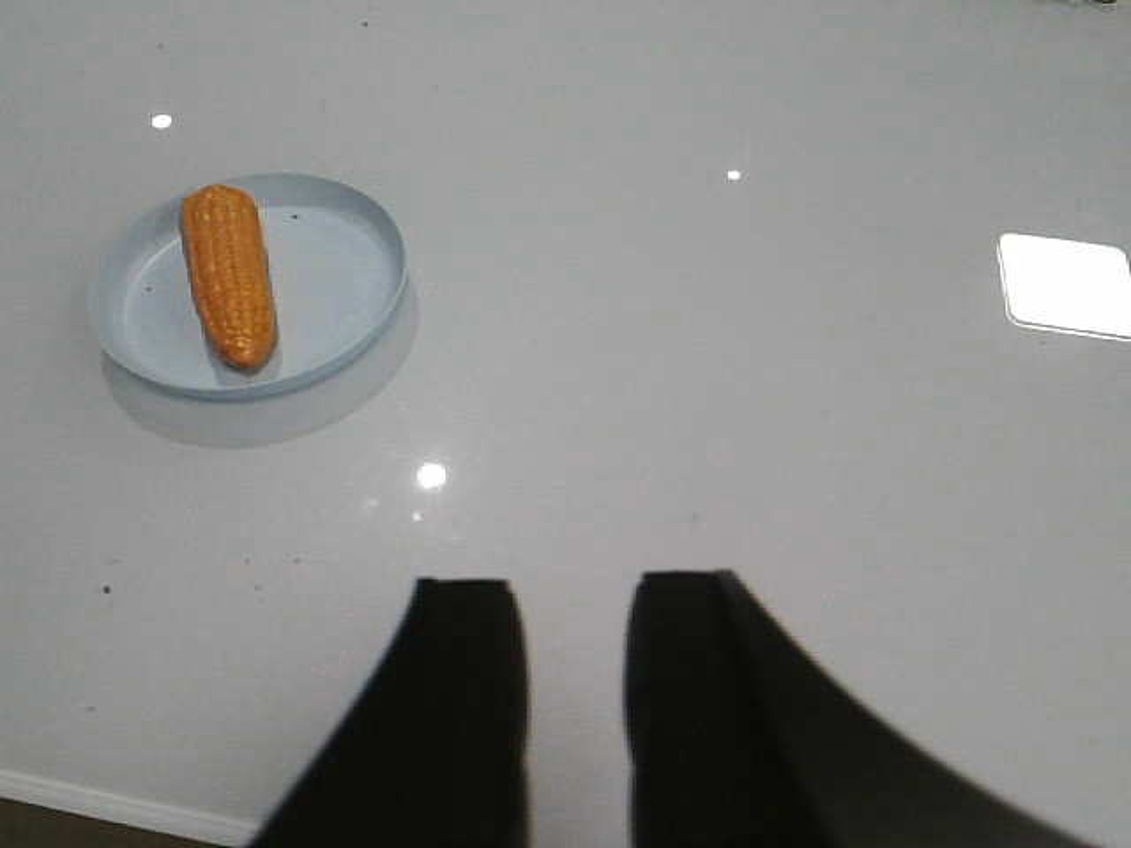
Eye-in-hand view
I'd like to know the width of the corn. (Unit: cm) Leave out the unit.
4.2
